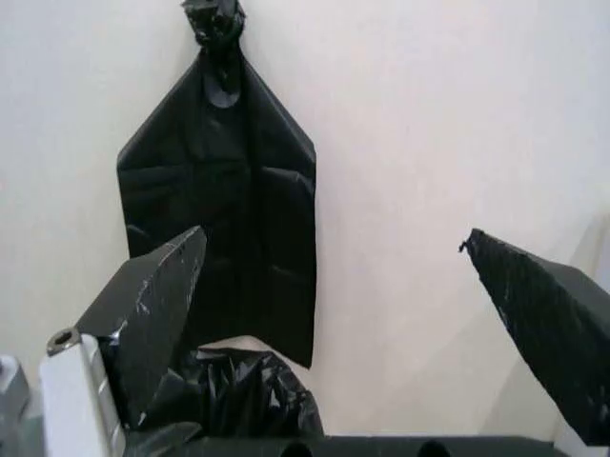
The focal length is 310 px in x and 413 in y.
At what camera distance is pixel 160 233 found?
0.46 metres

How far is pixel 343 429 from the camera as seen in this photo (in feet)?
1.94

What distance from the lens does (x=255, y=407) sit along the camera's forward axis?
15.01 inches

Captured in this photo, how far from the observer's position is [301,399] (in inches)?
13.98

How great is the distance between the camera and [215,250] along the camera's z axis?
49.3 centimetres

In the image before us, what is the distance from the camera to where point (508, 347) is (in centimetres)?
54.5

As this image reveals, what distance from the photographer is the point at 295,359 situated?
0.50m
